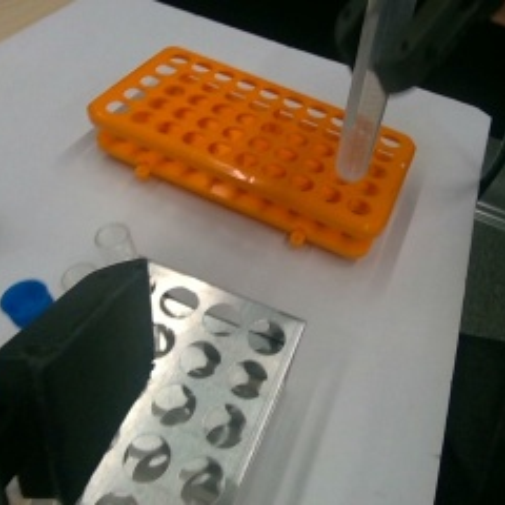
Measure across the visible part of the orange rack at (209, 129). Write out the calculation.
Actual size ≈ 23.9 cm
Edges: (106, 92), (391, 206)
Size in pixels = √((391 - 106)² + (206 - 92)²) = 307 px
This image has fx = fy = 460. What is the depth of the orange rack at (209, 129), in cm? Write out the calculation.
Depth = focal length × actual size / size in pixels = 460 × 23.9 / 307 = 35.8 cm
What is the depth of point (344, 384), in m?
0.293
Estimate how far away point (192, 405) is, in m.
0.197
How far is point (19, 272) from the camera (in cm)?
30.5
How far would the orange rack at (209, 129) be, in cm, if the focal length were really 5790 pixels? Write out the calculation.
Depth = focal length × actual size / size in pixels = 5790 × 23.9 / 307 = 450.8 cm
